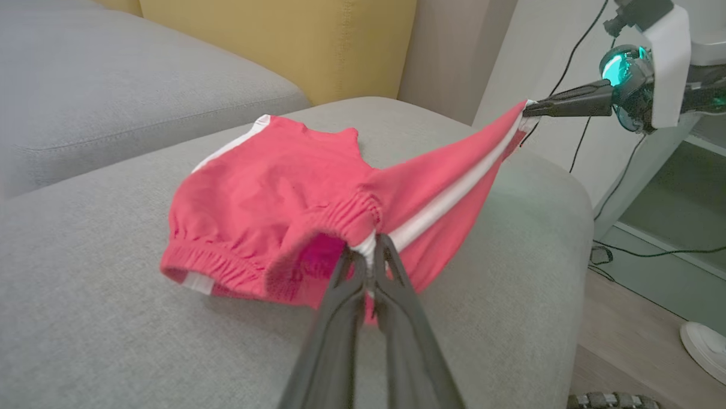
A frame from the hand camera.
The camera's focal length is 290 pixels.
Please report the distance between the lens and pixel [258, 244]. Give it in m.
0.179
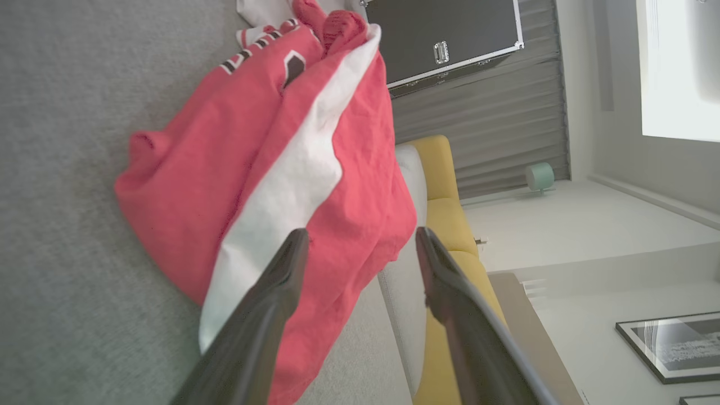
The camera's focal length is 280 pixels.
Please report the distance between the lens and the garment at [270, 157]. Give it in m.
0.120
